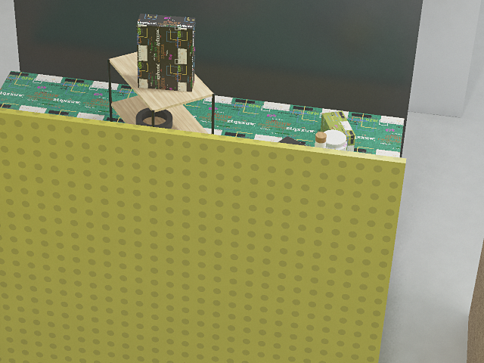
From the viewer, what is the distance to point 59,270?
3403mm

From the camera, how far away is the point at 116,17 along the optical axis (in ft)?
13.529

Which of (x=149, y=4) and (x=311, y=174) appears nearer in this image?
(x=311, y=174)

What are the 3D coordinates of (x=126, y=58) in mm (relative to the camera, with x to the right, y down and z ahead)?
(-335, -357, 3677)

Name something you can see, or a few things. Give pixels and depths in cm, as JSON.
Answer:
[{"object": "box", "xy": [165, 52], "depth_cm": 347.8}]

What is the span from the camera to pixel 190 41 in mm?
3448

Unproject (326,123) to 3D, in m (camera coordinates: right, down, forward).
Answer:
(0.258, -0.177, 3.880)

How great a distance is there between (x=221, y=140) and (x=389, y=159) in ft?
1.327

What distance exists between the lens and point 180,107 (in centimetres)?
375.7

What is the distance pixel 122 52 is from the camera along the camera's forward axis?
4.202 metres

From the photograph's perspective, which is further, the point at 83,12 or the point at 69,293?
the point at 83,12

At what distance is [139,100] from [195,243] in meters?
0.677

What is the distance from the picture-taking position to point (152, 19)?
136.09 inches

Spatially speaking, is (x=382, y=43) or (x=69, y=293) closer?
(x=69, y=293)

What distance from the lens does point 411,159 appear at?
524.8cm

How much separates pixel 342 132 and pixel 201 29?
674 mm

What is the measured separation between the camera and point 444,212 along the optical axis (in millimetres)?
4977

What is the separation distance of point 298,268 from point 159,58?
0.714 metres
